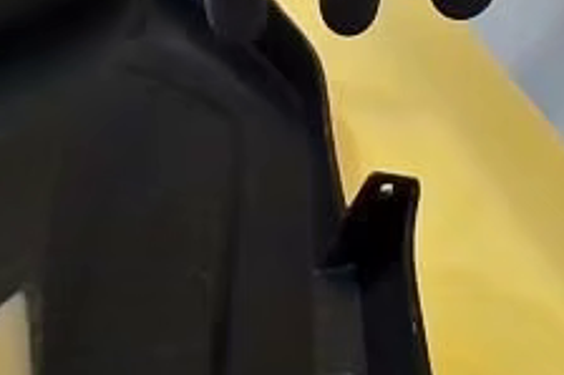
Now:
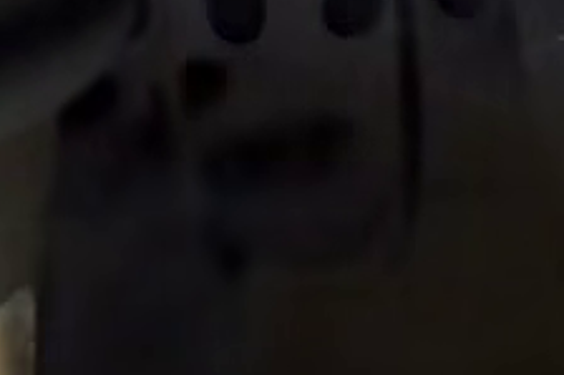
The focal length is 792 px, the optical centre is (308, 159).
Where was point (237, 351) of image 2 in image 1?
out of view
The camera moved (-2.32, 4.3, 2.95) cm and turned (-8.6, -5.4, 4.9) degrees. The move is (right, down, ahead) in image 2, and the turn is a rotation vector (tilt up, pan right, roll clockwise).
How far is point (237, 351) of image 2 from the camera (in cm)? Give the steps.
Match in image 1: out of view, so can't triangulate
Estimated depth ≈ 15.6 cm
